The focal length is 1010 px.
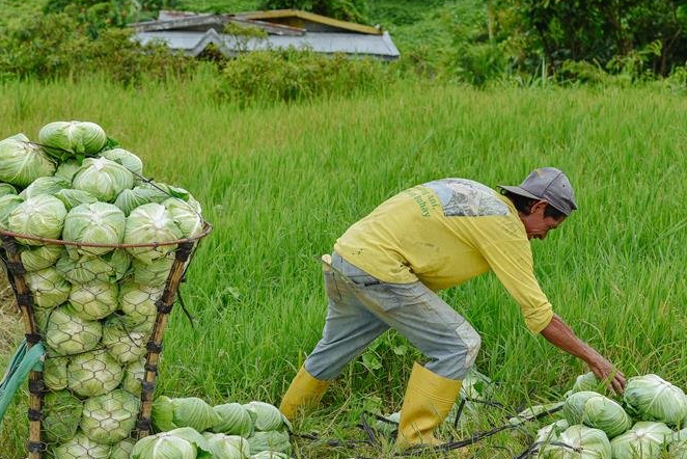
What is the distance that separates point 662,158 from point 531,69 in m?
6.02

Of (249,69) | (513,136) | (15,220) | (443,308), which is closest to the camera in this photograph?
(15,220)

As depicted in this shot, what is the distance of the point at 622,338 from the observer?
491 centimetres

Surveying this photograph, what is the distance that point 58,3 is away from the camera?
2044 centimetres

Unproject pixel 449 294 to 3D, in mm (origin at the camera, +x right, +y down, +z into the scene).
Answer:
(559, 341, 5344)

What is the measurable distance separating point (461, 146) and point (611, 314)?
2605 millimetres

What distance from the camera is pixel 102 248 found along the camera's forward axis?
11.4ft

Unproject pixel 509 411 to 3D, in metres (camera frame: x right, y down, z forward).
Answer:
(0.75, 0.82, 4.61)

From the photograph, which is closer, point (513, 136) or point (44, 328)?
point (44, 328)

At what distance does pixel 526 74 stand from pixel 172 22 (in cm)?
494

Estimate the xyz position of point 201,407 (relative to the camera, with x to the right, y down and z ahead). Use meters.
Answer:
(-0.56, 0.70, 3.97)

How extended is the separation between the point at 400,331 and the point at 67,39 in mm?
7986

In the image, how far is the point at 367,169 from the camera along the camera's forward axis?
22.4 ft

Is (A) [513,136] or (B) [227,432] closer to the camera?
(B) [227,432]

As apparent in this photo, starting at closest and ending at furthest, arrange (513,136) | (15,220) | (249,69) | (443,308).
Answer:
(15,220) < (443,308) < (513,136) < (249,69)

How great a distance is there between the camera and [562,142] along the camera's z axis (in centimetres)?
755

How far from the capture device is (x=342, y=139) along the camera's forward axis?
766 centimetres

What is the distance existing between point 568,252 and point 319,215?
1.50m

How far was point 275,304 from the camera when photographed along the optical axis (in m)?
5.20

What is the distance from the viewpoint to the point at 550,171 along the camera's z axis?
4.20m

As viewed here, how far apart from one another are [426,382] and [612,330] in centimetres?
124

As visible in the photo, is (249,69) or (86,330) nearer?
(86,330)

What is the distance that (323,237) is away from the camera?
5964mm
